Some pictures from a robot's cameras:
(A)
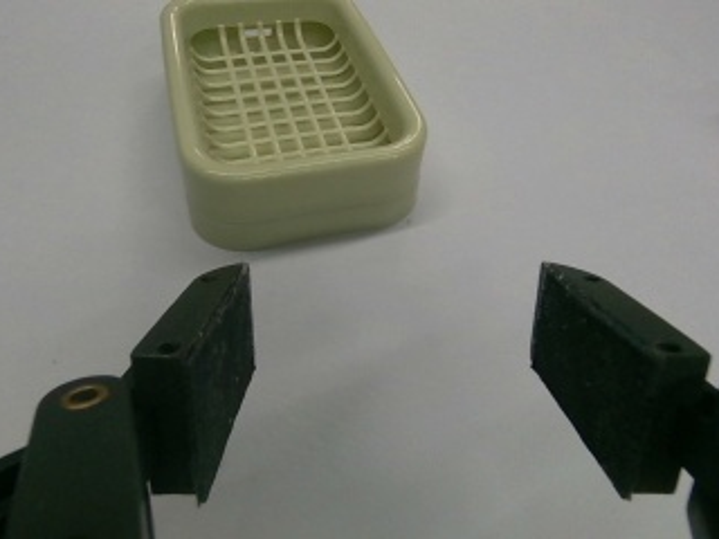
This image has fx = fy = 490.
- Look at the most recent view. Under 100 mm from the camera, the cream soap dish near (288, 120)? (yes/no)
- No
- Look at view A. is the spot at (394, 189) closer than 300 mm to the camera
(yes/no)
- Yes
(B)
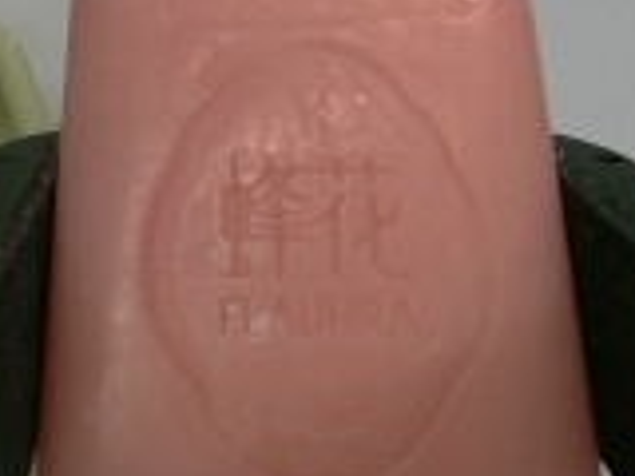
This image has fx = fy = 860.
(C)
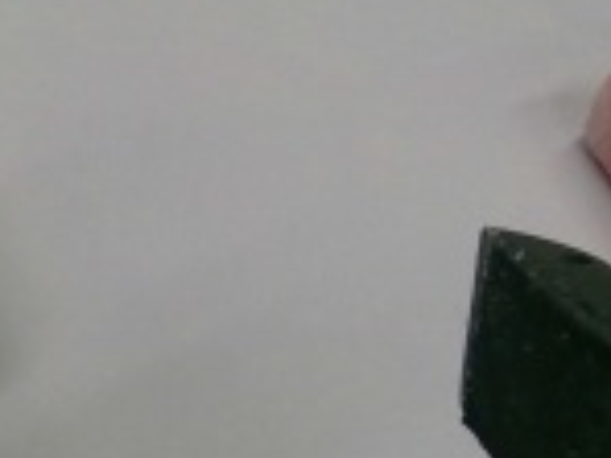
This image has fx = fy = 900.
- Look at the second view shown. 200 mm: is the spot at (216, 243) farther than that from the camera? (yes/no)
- No
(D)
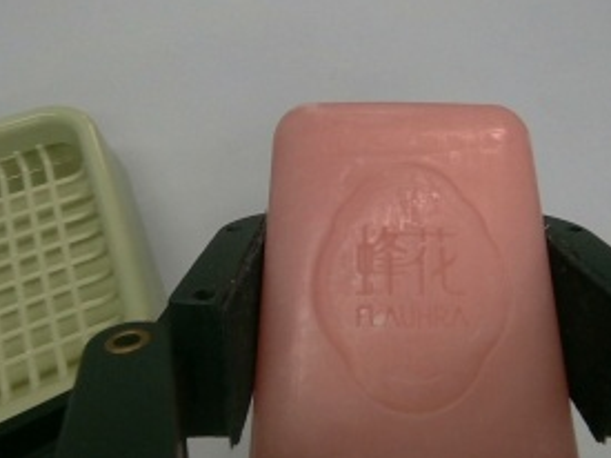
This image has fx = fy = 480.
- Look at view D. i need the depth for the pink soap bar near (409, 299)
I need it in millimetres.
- Approximately 77 mm
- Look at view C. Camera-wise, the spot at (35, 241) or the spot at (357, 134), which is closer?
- The spot at (35, 241)
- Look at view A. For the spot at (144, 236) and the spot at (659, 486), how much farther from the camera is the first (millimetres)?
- Approximately 99 mm
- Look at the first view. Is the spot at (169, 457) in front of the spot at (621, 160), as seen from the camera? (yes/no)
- Yes
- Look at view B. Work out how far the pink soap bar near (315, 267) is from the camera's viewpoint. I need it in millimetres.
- Approximately 80 mm
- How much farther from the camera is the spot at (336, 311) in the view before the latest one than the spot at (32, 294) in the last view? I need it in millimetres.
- 34 mm
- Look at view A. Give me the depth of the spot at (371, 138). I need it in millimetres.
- Approximately 193 mm
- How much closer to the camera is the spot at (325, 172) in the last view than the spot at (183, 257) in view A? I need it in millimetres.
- 82 mm
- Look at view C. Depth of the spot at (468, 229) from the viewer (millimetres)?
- Approximately 241 mm
